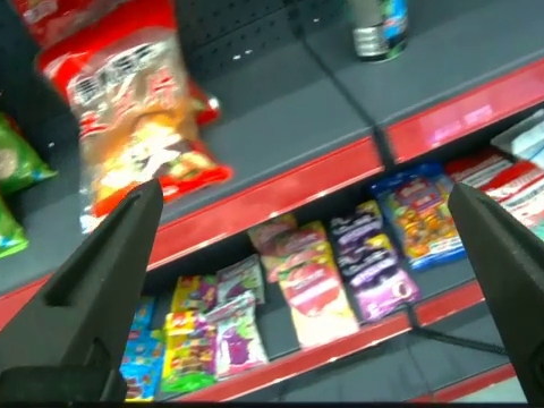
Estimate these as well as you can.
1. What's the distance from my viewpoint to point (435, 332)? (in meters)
0.983 meters.
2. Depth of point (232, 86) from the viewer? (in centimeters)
56.6 centimeters.
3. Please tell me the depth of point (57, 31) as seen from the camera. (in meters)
0.515 meters.
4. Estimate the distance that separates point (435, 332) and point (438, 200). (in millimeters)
434 millimeters.
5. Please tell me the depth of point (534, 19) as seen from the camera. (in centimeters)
41.0 centimeters.
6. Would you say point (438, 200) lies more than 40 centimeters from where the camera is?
Yep.
